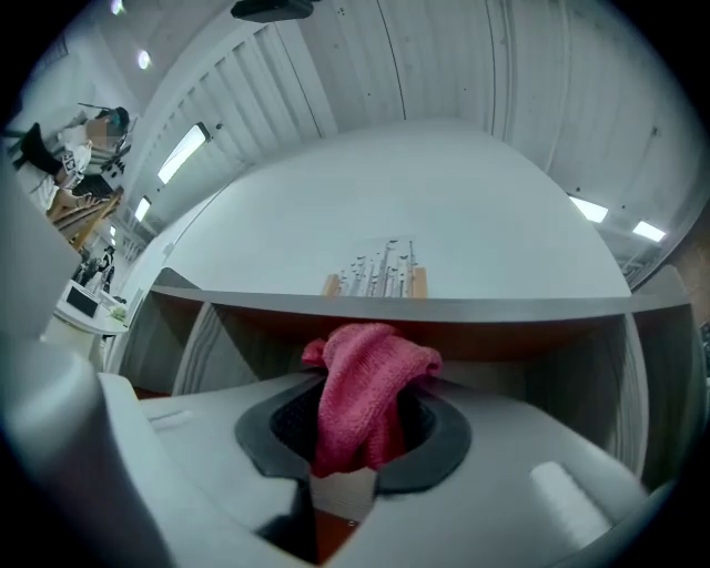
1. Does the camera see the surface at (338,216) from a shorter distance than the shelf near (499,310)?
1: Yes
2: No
2
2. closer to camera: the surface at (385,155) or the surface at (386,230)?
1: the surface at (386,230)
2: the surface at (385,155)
1
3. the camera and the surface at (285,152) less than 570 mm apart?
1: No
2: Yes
1
